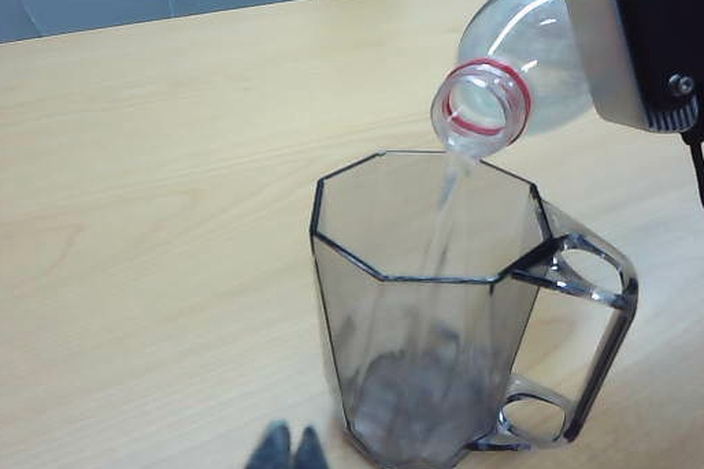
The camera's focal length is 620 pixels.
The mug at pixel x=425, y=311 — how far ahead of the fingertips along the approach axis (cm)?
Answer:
~8.2 centimetres
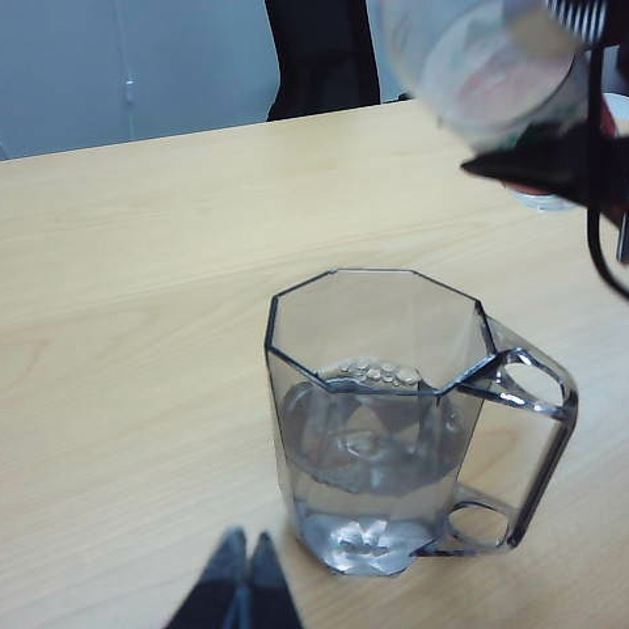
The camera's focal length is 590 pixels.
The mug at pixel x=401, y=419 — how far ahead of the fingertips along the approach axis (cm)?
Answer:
~8.3 centimetres
